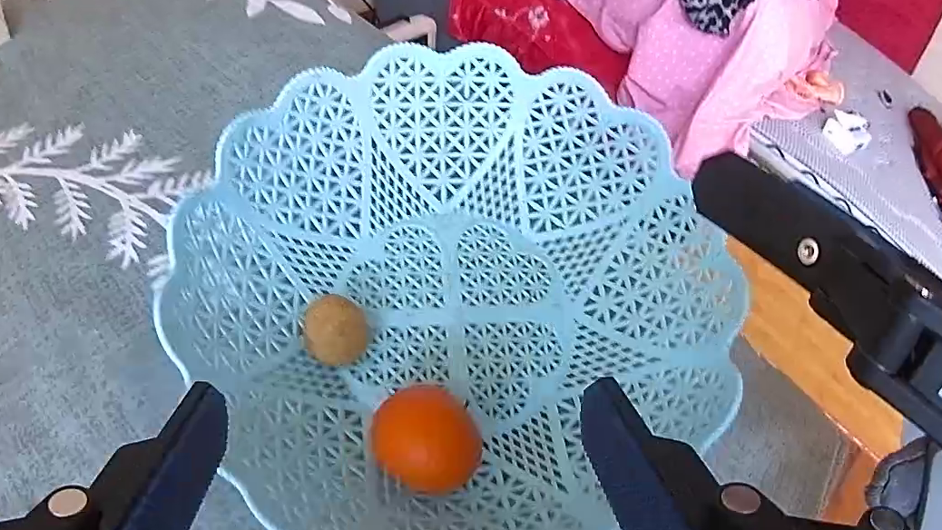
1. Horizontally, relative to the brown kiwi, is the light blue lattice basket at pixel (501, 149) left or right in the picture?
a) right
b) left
a
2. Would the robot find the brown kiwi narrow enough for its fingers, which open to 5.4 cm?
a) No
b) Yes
b
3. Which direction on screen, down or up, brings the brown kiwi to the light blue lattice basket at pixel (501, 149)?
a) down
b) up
b
